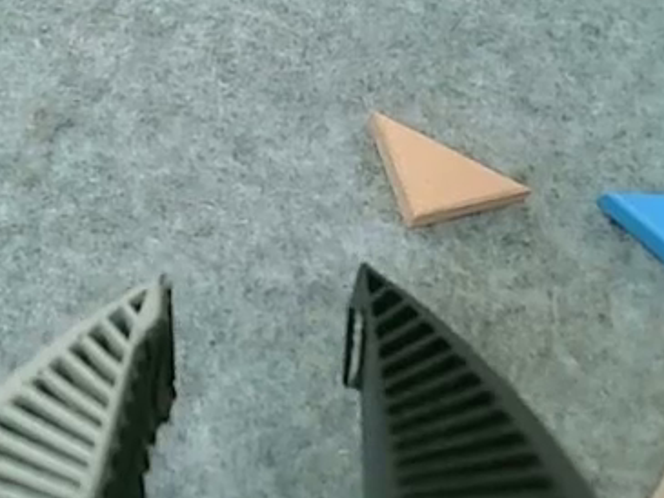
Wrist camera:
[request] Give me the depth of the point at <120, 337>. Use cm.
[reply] 11.3 cm.
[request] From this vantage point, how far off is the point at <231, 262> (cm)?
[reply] 22.1 cm.
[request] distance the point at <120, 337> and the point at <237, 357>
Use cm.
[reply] 9.8 cm.
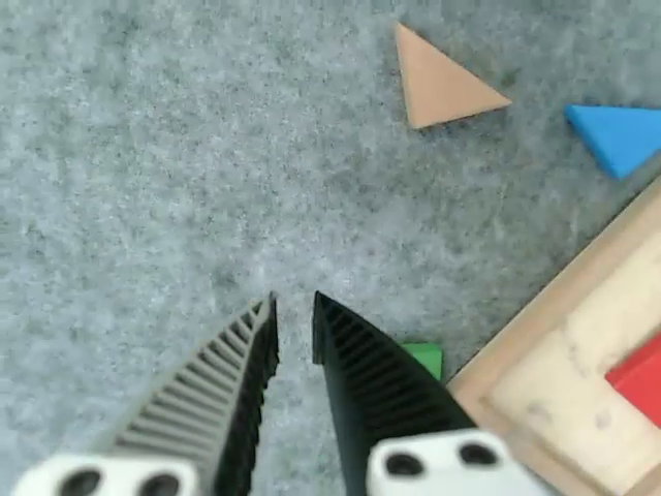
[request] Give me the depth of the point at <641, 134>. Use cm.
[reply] 16.0 cm.
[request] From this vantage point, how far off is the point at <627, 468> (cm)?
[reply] 19.3 cm.
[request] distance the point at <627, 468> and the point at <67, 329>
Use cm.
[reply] 23.1 cm.
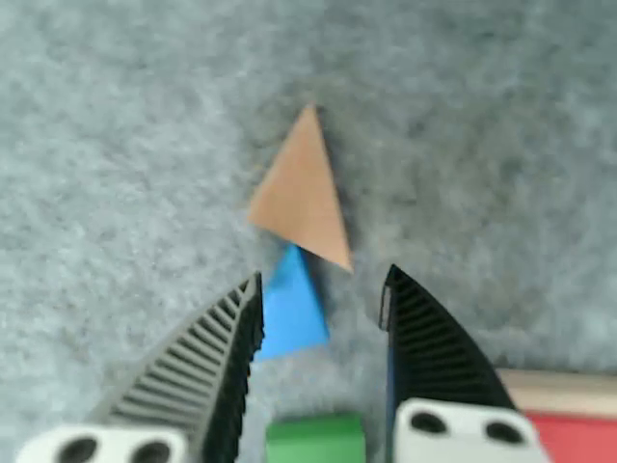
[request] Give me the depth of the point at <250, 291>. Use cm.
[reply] 11.5 cm.
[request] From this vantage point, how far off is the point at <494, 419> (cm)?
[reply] 6.8 cm.
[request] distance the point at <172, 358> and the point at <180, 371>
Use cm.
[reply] 0.4 cm.
